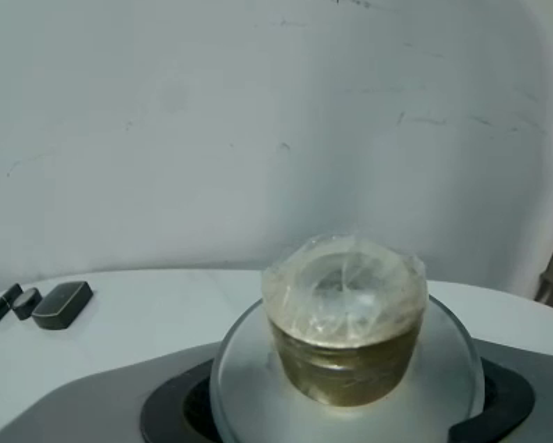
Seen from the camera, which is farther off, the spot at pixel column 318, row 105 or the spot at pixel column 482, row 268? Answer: The spot at pixel column 482, row 268
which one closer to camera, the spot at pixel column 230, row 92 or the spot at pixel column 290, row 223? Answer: The spot at pixel column 230, row 92
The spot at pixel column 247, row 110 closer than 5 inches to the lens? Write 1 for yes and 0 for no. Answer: 0
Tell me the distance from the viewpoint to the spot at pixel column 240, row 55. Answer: 8.4 inches
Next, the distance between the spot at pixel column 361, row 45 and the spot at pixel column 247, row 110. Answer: 6.4 inches
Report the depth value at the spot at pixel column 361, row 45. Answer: 8.1 inches
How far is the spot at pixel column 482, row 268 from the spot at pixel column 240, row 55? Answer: 25.1 inches
